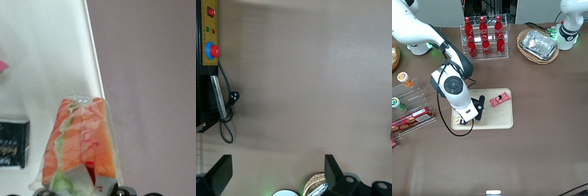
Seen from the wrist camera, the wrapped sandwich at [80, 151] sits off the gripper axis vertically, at 1.3 in up.
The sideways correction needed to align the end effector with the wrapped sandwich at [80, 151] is 0.1 in to the left.
